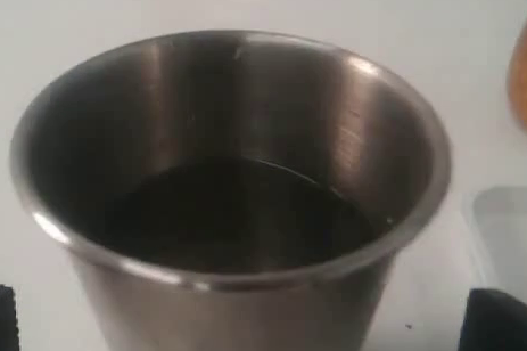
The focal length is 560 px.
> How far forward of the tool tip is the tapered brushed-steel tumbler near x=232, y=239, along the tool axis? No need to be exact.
Approximately 2 inches
